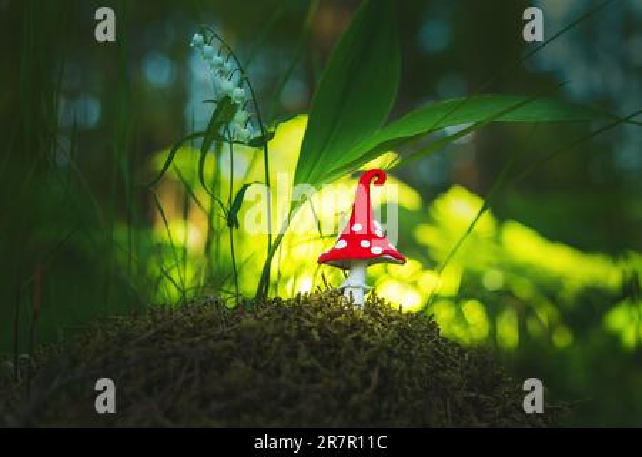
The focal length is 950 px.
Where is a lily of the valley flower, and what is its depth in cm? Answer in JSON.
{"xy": [227, 87], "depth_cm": 57.7}
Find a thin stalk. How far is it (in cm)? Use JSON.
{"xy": [266, 144], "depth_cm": 57.1}
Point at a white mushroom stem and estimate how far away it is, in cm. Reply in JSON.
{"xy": [355, 282], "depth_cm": 58.9}
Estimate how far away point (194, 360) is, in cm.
52.0
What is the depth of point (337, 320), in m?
0.554
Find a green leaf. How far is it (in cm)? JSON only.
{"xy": [460, 116], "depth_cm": 58.1}
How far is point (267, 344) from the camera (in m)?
0.529
